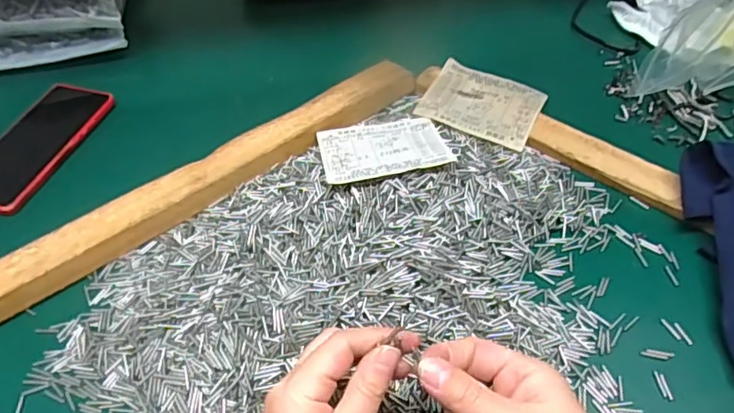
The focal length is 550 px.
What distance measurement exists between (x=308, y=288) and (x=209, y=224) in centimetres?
10.9

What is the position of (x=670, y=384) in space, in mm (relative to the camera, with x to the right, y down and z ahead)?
(202, 118, 369)

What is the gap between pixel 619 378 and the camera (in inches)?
14.71

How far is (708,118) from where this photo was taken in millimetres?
525

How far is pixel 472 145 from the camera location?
1.685 feet

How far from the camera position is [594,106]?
551mm

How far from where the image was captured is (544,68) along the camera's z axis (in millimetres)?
583

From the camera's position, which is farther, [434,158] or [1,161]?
[1,161]

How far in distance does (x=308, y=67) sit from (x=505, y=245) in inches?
11.81

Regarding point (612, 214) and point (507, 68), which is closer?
point (612, 214)

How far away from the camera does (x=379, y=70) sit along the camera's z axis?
1.851 feet

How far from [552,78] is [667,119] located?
0.381ft

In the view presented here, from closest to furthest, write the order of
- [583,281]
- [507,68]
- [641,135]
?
1. [583,281]
2. [641,135]
3. [507,68]

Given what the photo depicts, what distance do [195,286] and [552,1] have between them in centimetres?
54.1

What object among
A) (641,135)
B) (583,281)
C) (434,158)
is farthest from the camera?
(641,135)

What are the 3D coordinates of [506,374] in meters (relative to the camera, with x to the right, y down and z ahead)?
(0.074, 0.089, 0.293)

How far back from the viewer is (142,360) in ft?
1.292

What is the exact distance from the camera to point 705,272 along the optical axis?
423 mm

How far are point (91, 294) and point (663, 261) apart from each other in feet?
1.472

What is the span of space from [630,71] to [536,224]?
24.1 cm

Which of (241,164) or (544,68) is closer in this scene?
(241,164)

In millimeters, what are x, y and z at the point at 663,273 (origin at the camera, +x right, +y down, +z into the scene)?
(229, 52, 428)

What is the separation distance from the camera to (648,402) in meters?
0.362
